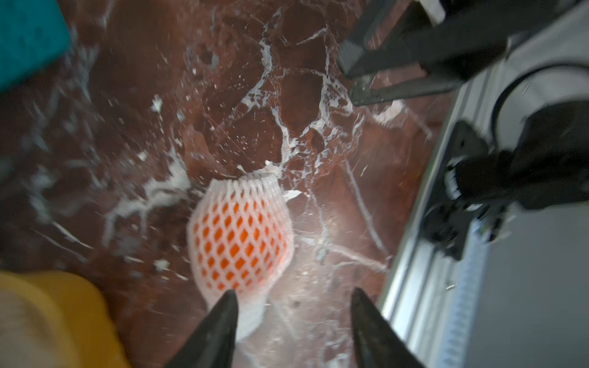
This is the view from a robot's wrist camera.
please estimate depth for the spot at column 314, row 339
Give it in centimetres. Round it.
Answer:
approximately 21 centimetres
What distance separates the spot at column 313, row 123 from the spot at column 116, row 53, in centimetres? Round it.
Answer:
approximately 21 centimetres
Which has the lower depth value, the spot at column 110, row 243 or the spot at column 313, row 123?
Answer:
the spot at column 110, row 243
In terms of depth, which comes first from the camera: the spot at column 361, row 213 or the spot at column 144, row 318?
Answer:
the spot at column 144, row 318
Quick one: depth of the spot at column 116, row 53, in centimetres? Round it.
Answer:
approximately 20 centimetres
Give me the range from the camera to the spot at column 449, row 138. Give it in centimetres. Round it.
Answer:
approximately 32 centimetres
